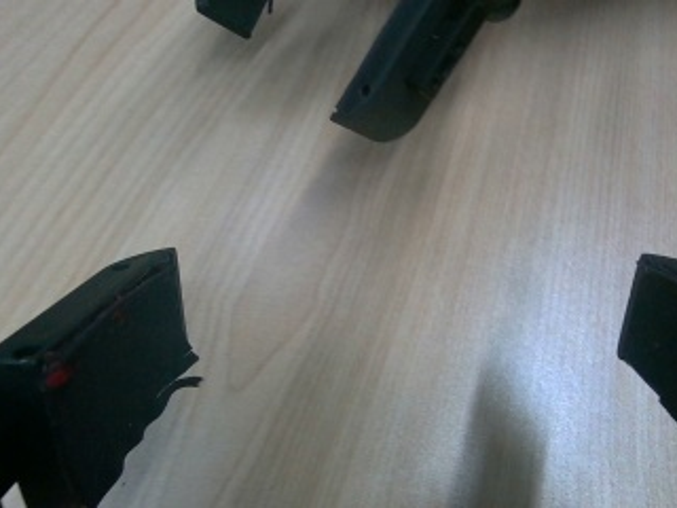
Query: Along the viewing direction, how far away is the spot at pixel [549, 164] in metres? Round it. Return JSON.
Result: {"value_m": 0.16}
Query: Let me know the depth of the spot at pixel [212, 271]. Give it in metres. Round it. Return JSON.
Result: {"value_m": 0.14}
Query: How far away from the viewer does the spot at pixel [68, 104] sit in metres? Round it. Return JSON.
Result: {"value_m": 0.18}
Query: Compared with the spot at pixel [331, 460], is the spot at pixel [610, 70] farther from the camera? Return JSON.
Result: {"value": true}
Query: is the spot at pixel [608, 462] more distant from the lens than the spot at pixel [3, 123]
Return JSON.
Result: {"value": false}
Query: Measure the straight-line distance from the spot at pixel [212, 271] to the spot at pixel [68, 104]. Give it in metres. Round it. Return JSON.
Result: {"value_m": 0.10}
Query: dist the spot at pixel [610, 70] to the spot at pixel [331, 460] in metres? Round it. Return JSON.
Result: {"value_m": 0.18}
